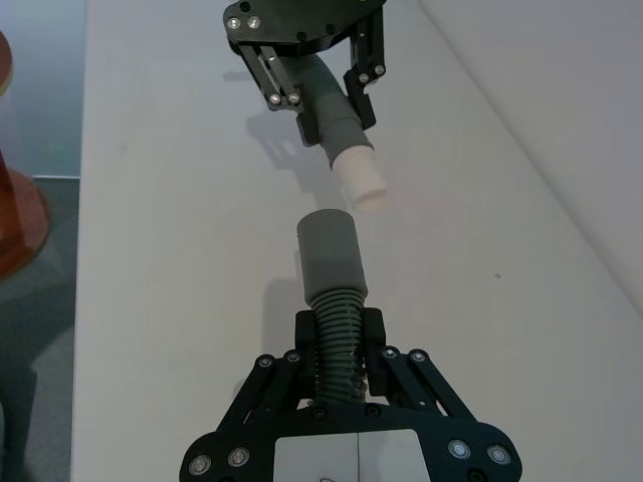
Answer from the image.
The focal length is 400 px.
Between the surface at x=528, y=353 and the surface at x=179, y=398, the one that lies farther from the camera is the surface at x=528, y=353.
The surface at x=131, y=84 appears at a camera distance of 35.0 centimeters.
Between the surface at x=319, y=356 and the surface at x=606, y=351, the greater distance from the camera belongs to the surface at x=606, y=351.
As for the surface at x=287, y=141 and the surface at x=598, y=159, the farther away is the surface at x=598, y=159.
